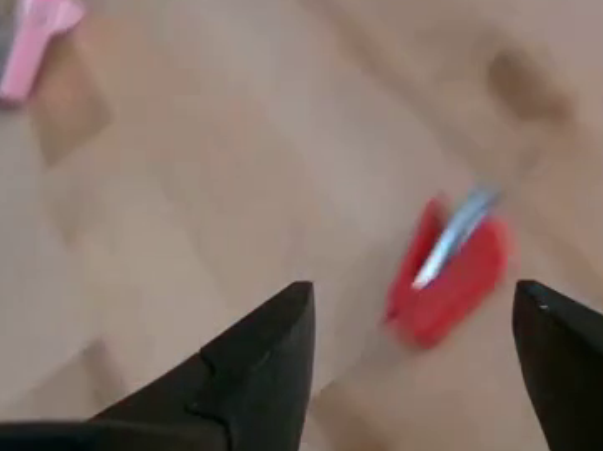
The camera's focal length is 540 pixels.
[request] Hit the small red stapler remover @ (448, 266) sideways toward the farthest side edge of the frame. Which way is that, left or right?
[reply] left
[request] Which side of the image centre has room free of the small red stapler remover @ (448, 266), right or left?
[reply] left
